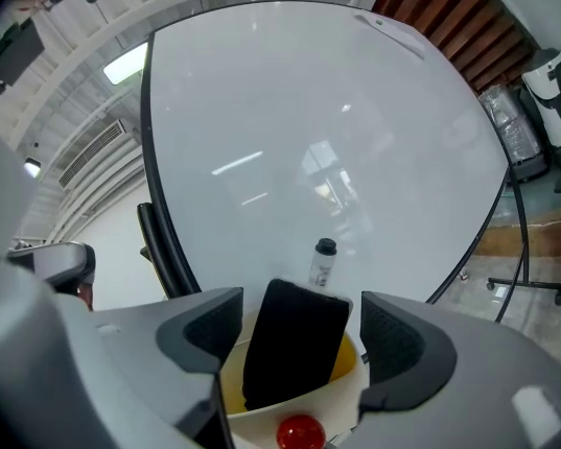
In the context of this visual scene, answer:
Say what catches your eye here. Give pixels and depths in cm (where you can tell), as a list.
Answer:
- small capped bottle (325, 262)
- eraser (297, 352)
- whiteboard (307, 139): 18.9 cm

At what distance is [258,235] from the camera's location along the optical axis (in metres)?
0.176

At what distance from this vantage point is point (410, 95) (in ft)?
0.706

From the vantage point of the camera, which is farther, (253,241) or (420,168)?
(420,168)

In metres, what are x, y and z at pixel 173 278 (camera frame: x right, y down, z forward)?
(-0.123, 0.062, 0.162)

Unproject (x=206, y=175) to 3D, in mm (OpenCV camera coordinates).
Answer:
(-91, -57, 179)

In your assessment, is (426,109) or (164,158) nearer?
(164,158)

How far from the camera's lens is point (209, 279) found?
170mm

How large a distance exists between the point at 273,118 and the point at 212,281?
0.219 m

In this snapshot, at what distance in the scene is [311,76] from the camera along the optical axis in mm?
199

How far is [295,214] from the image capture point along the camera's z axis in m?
0.181

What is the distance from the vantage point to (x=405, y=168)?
201 mm

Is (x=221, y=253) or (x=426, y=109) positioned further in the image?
(x=426, y=109)

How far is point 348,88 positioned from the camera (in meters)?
0.201

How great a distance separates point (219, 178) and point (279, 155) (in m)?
0.078

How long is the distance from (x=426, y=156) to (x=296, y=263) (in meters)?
0.310

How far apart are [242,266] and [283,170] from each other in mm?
122

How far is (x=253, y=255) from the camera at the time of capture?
174 millimetres
